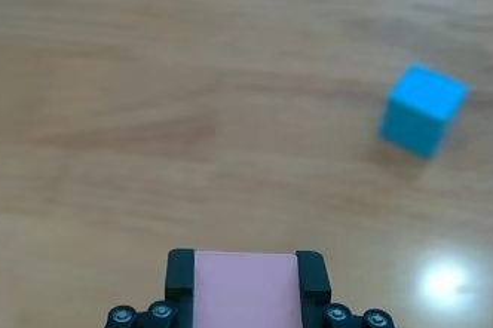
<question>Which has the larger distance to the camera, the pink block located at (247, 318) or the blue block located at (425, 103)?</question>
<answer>The blue block.</answer>
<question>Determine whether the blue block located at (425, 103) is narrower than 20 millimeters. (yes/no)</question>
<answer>No.</answer>
